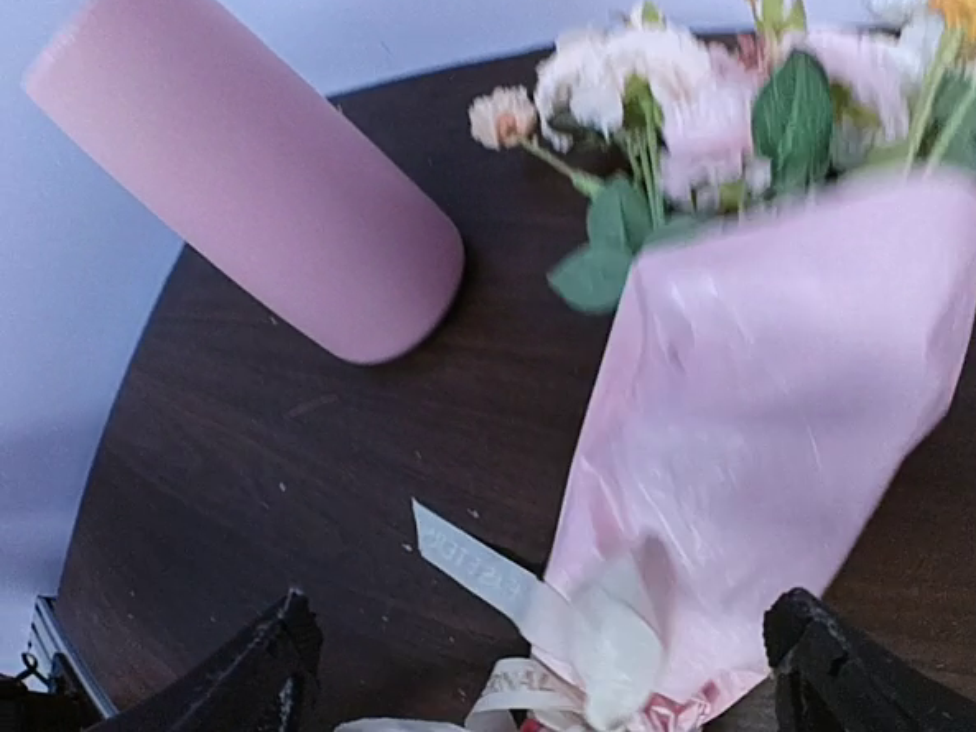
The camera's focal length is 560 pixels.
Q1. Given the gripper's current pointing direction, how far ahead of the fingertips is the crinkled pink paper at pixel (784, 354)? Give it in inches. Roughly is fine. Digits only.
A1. 3

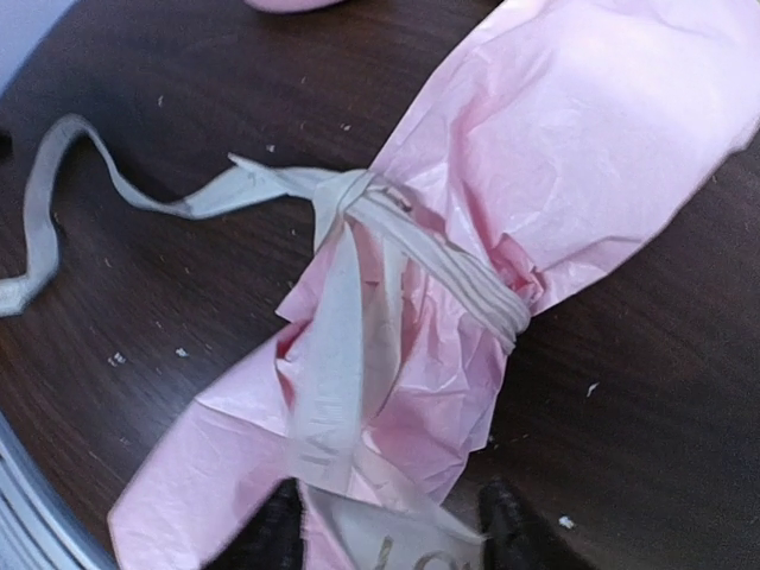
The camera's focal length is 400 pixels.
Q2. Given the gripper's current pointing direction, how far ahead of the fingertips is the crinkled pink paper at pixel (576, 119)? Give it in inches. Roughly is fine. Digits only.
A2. 3

